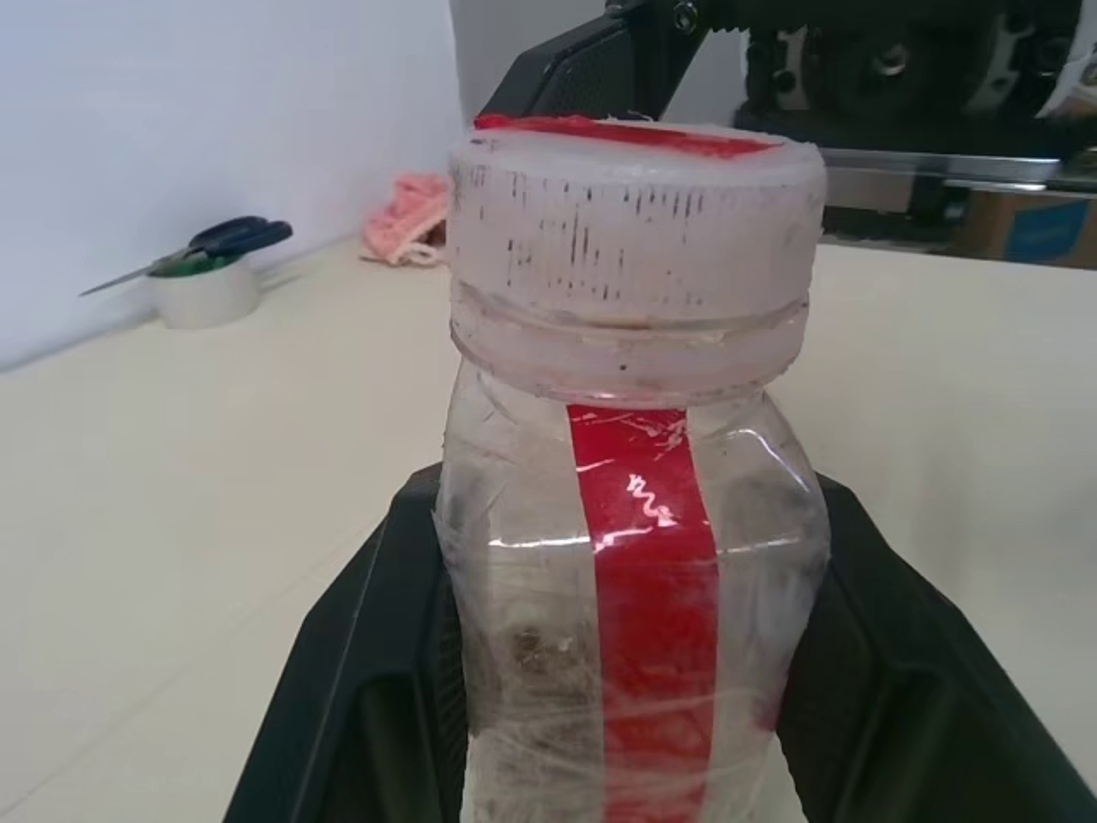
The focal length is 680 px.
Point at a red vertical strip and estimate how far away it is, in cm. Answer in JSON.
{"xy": [657, 575], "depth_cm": 6.0}
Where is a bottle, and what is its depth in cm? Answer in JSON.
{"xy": [635, 535], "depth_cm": 6.0}
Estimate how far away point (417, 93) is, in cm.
78.8
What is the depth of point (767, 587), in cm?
6.3
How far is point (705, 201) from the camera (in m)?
0.056
